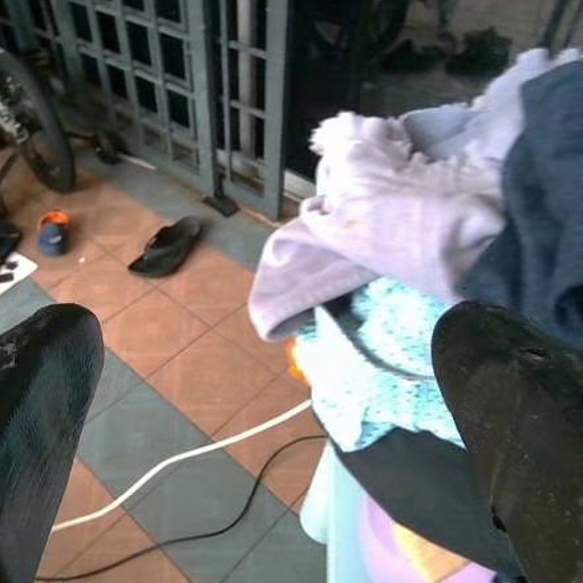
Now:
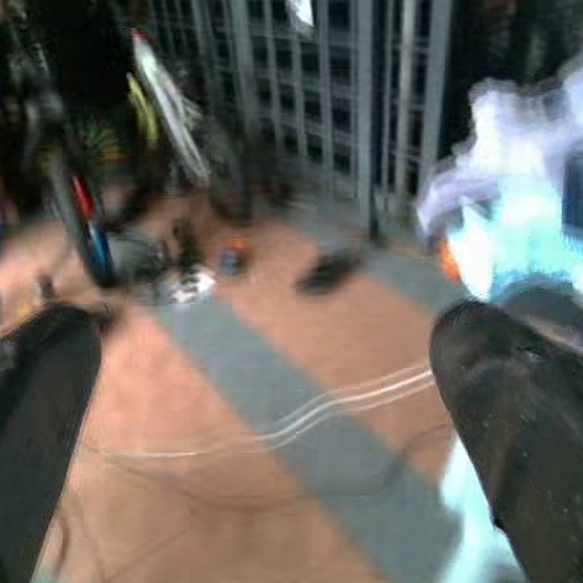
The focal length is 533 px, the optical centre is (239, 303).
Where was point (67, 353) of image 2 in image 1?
on the gripper
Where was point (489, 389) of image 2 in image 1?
on the gripper
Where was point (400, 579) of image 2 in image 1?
out of view
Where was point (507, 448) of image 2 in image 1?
on the gripper
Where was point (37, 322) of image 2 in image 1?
on the gripper
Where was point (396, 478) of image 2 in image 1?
[254, 505]
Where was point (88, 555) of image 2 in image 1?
out of view
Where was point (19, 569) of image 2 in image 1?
on the gripper
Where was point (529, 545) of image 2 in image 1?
on the gripper
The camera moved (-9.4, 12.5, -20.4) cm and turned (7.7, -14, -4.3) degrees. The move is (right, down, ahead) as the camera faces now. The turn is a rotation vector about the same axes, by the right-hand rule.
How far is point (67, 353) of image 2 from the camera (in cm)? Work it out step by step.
Match in image 1: it moves with the camera, so can't triangulate
Depth ≈ 8.3 cm
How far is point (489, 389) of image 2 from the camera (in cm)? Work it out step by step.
Match in image 1: it moves with the camera, so can't triangulate
Depth ≈ 8.0 cm
